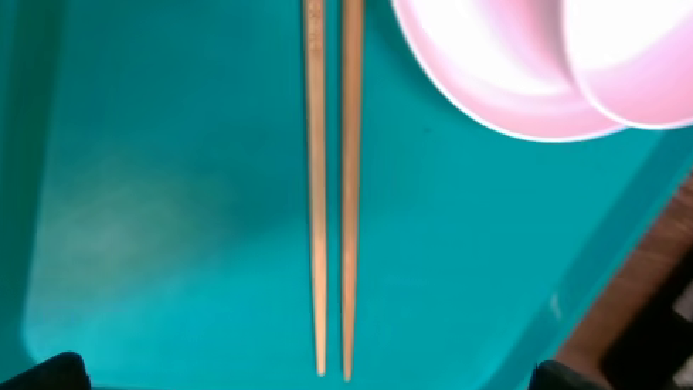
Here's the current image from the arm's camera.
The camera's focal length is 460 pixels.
How much distance separates the camera from the point at (584, 48)? Answer in mm.

204mm, roughly.

What is the distance between the camera and the point at (440, 305)? Answer in mm.

Somewhere near 261mm.

Say the depth of the point at (97, 307). Answer in mm.

It's roughly 198mm from the lens.

Which one's further back, the point at (9, 349) or the point at (570, 168)?

The point at (570, 168) lies farther out.

How far away from the viewer does the point at (401, 360) sit? Answer in mm.

Around 273mm.

I need to know: is the point at (536, 158) over 110mm from the camera? Answer yes or no.

Yes.

